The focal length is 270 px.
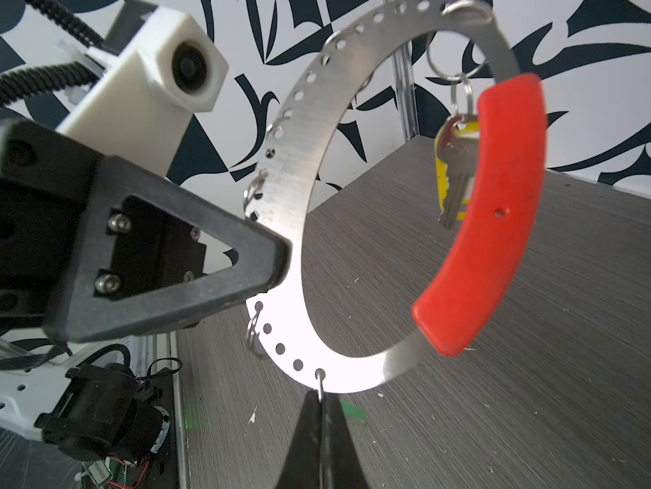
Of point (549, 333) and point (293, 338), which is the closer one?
point (293, 338)

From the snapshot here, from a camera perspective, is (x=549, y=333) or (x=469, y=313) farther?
(x=549, y=333)

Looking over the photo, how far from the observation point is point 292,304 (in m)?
0.095

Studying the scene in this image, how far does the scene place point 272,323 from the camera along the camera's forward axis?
95mm

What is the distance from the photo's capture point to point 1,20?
1.196 feet

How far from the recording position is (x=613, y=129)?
413 mm

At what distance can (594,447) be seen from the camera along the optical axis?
248 millimetres

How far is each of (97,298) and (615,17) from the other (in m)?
0.593

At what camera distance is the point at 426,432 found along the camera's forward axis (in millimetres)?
296

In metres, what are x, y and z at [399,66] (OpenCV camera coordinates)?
(0.175, -0.398, 0.662)

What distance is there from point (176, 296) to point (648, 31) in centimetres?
56.7

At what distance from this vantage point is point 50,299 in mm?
99

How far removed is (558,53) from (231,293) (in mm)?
578

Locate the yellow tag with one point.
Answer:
[439,172]

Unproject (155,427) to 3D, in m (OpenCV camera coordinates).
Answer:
(-0.238, 0.239, 0.375)

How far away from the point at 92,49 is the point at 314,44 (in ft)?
1.778

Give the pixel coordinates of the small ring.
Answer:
(320,386)

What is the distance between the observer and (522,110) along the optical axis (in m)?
0.083

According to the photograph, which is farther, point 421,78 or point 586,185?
point 421,78

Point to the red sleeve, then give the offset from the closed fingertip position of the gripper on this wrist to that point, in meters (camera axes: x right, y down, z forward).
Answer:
(498, 203), offset (0.053, -0.063, -0.013)
